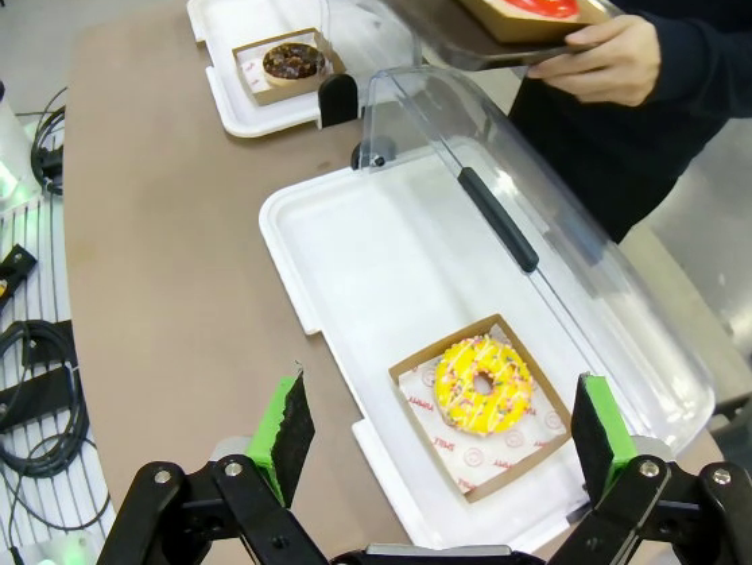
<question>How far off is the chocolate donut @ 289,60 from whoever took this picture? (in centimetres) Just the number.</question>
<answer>67.1</answer>
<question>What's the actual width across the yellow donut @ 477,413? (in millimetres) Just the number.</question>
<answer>89</answer>
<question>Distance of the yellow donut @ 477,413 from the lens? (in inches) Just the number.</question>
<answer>16.7</answer>
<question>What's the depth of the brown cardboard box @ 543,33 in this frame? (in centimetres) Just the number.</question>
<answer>37.6</answer>
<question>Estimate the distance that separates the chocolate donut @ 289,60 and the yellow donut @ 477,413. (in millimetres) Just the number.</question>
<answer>560</answer>
